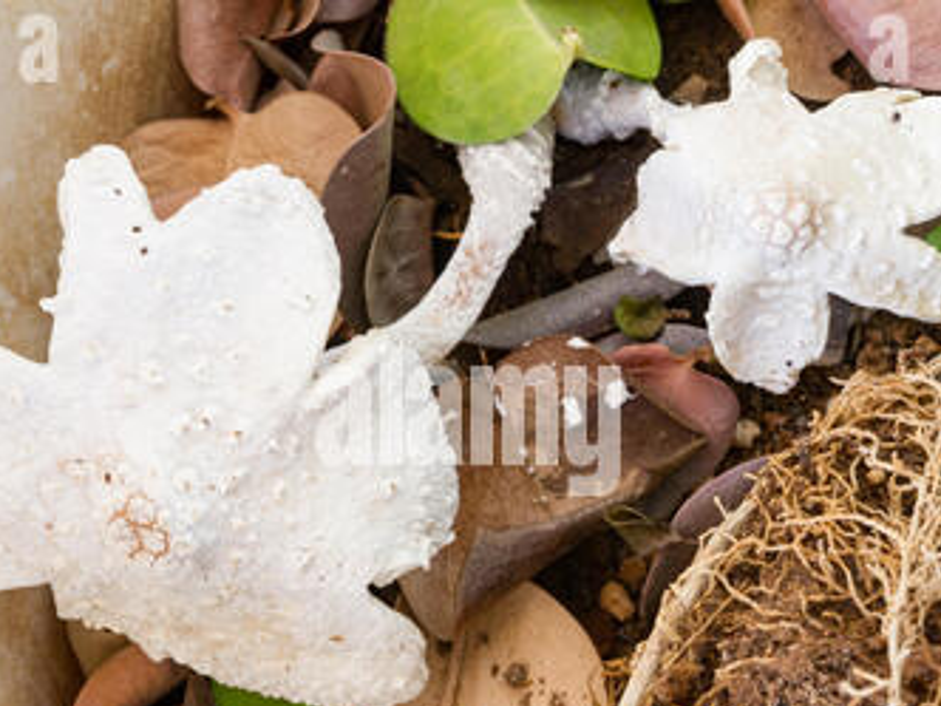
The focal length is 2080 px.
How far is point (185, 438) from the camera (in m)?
0.36
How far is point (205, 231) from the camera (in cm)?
36.9
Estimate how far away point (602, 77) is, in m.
0.41
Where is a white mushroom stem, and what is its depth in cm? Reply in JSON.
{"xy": [483, 239], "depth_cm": 40.7}
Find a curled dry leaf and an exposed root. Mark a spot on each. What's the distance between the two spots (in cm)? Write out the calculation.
Curled dry leaf: pixel (539, 474), depth: about 39.7 cm
Exposed root: pixel (647, 676), depth: about 37.0 cm
Gap across the image: about 4.0 cm
Depth gap = 39.7 - 37.0 = 2.7 cm
Distance = sqrt(gap across the image^2 + depth gap^2) = sqrt(4.0^2 + 2.7^2) = 4.8 cm
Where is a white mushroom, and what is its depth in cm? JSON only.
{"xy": [792, 205], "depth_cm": 37.5}
